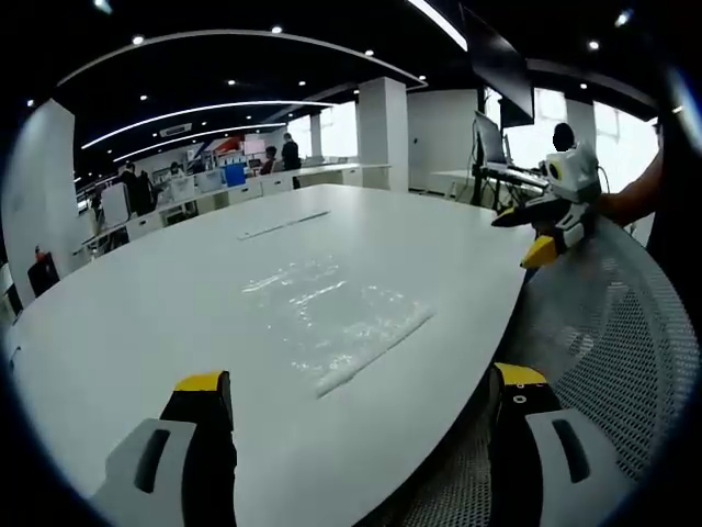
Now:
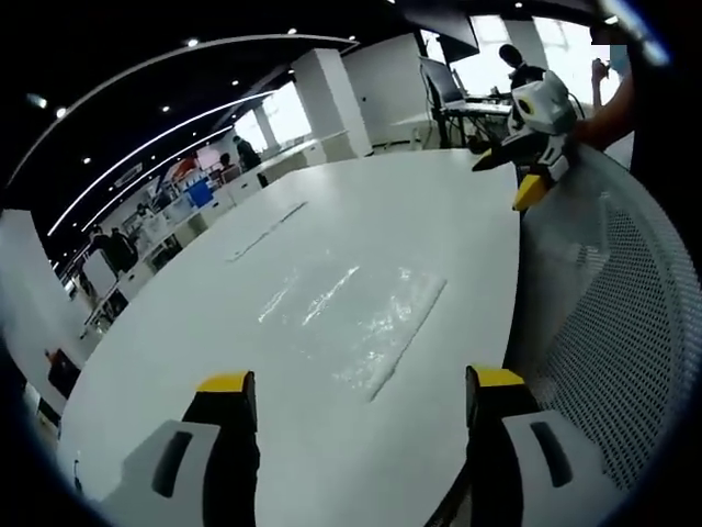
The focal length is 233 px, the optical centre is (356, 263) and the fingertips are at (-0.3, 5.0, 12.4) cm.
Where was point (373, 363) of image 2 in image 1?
[335, 365]
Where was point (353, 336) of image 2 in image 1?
[326, 336]
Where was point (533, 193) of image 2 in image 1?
[544, 254]
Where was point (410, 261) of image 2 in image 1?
[406, 288]
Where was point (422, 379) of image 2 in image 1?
[378, 394]
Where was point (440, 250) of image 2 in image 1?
[437, 287]
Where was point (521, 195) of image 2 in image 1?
[532, 253]
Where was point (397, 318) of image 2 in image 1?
[375, 332]
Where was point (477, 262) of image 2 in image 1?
[470, 307]
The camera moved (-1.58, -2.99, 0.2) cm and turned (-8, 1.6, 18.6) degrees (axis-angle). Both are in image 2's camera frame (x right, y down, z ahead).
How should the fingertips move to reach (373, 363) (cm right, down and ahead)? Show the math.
Match in image 1: (335, 365)
Lens distortion: small
Corrected for the turn = (335, 365) rotated by (8, -1.6, -18.6) degrees = (357, 331)
Shift in y = 331 - 363 = -32 px
Pixels from centre = 331 - 263 = 68 px
Depth = (focal length * move down - pixels from centre * move ahead) / shift = (233 * (-2.99) - 68 * 0.2) / (-32) = (-696.67 - 13.6) / (-32) = -710.27 / (-32) = 22.2 cm
Right of the camera ≈ 1.7 cm
Down from the camera ≈ 10.2 cm
From the fingertips = (right, down, depth) - fingertips = (1.7, 10.2, 22.2) - (-0.3, 5.0, 12.4) = (2.0, 5.2, 9.8) cm
Is that point where the fingertips would close? no
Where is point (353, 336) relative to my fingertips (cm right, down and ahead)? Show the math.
Match in image 1: (326, 336)
Lens distortion: small
Corrected for the turn = (326, 336) rotated by (8, -1.6, -18.6) degrees = (340, 309)
Shift in y = 309 - 336 = -27 px
Pixels from centre = 309 - 263 = 46 px
Depth = (focal length * move down - pixels from centre * move ahead) / shift = (233 * (-2.99) - 46 * 0.2) / (-27) = (-696.67 - 9.2) / (-27) = -705.87 / (-27) = 26.1 cm
Right of the camera ≈ -0.4 cm
Down from the camera ≈ 8.4 cm
From the fingertips = (right, down, depth) - fingertips = (-0.4, 8.4, 26.1) - (-0.3, 5.0, 12.4) = (-0.1, 3.4, 13.7) cm
Is that point where the fingertips would close? no
